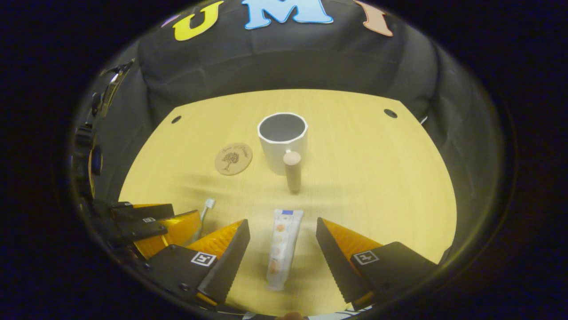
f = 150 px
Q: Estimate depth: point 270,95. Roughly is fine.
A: 46 cm.
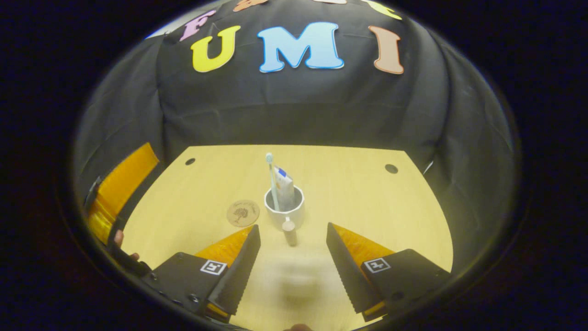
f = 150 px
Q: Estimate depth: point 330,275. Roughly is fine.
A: 21 cm.
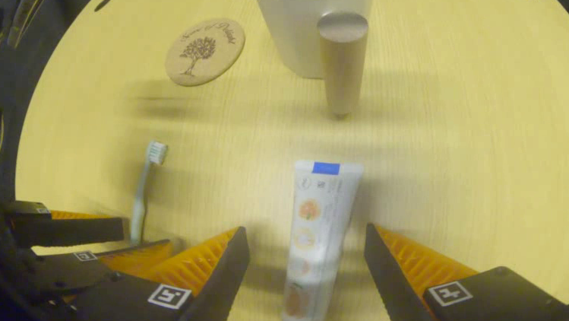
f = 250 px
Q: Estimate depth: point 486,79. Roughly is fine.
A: 15 cm.
